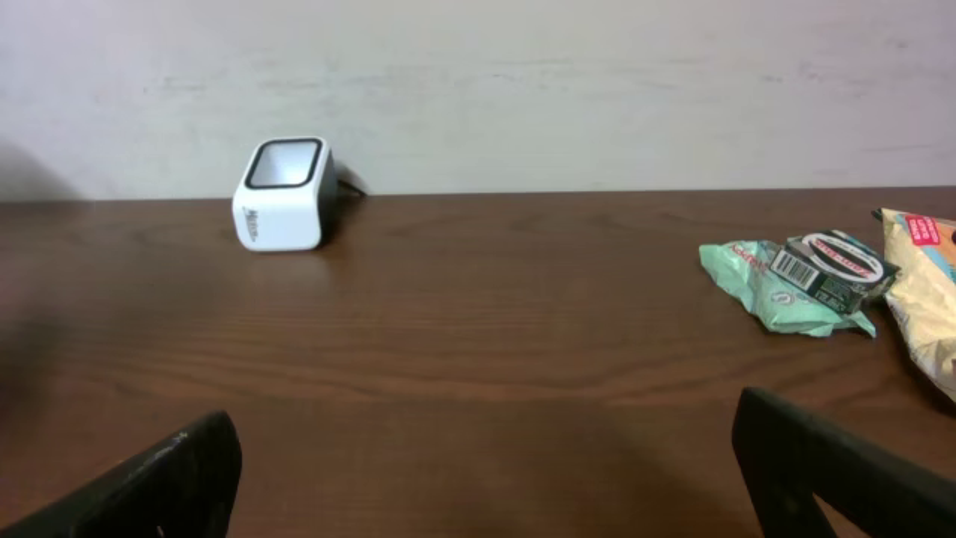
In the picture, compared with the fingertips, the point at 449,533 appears lower.
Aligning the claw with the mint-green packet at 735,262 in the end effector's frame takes 217 mm right and 92 mm down.
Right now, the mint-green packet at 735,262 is 380 mm from the gripper tips.
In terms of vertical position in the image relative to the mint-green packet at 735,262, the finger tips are further down.
